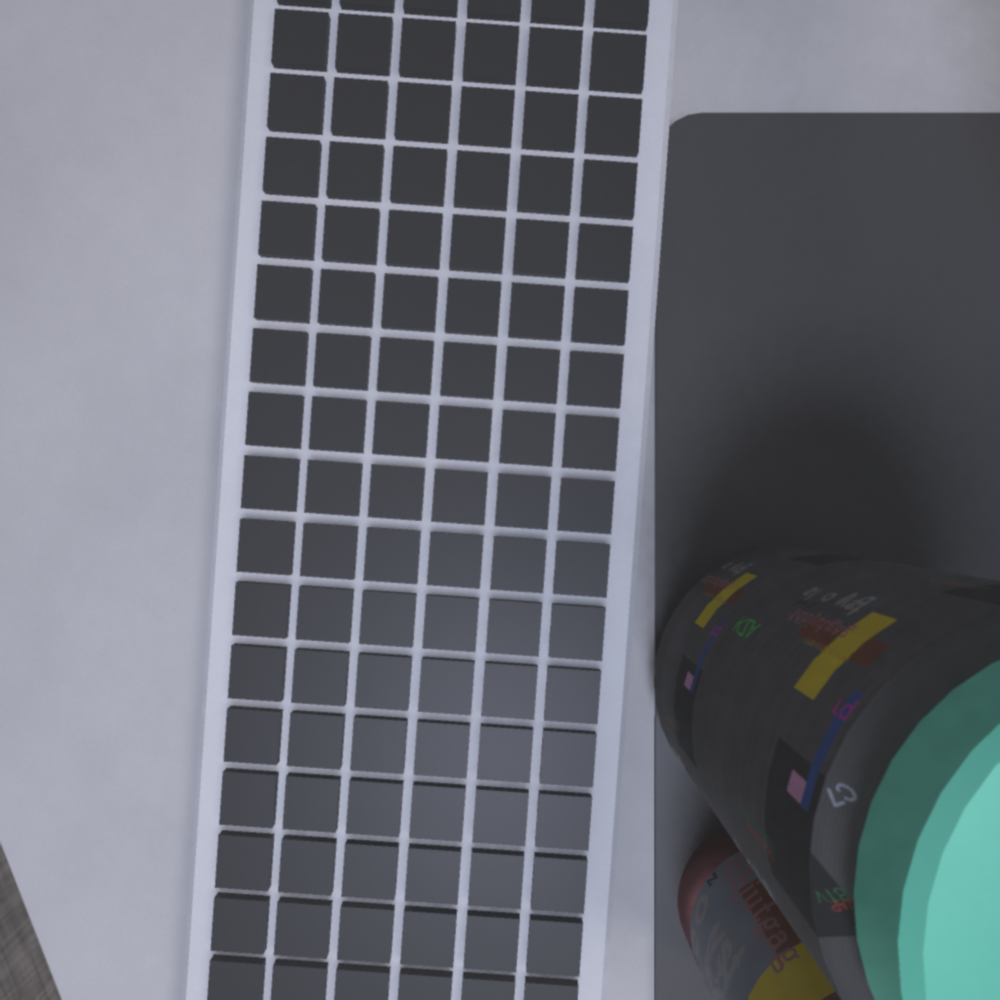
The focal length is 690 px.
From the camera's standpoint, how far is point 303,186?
204 mm

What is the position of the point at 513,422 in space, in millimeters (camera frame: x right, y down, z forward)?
(4, -23, 205)

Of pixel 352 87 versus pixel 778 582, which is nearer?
pixel 778 582

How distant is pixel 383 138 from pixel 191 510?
13.0cm

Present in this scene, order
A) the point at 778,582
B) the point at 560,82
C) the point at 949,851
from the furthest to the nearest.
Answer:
the point at 560,82 > the point at 778,582 > the point at 949,851

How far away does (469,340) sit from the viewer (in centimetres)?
20.7

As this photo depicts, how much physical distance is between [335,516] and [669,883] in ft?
0.518

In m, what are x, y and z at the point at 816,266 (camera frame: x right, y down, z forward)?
(0.101, -0.074, 0.219)

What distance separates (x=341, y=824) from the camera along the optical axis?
208mm

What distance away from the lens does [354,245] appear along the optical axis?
0.204m

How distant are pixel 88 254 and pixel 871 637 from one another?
245 mm

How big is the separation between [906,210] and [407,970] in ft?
0.928

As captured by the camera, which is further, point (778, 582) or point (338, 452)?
point (338, 452)

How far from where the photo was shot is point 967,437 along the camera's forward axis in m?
0.219

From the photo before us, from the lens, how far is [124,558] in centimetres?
22.2

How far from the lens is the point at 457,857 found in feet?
0.674

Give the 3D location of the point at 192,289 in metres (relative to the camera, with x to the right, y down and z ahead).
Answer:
(-0.099, -0.068, 0.221)

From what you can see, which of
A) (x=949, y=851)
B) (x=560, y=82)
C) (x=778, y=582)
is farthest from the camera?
(x=560, y=82)

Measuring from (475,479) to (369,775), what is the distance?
0.313ft

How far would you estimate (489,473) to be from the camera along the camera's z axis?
20.8cm

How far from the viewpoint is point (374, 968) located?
207 mm

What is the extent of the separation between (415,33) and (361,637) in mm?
181
